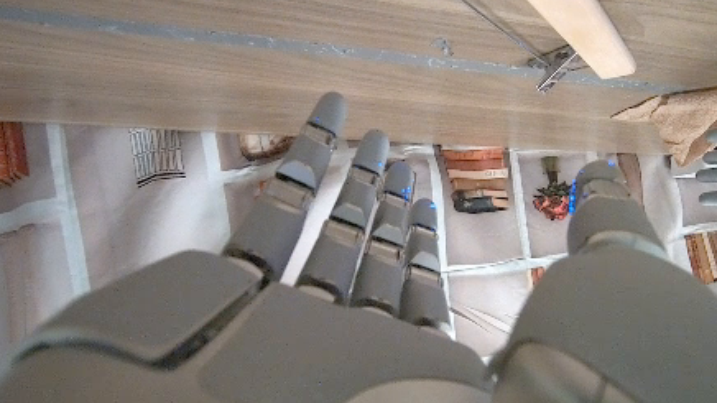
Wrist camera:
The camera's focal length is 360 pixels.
What distance is point (40, 135) from the camera at in millimetres? Just the number.
532

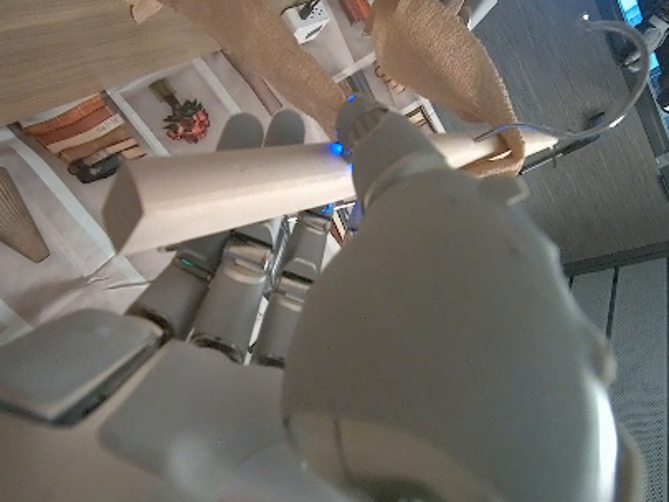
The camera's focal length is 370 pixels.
What distance is point (104, 45) from the camera at in millimetres? Just the number.
492

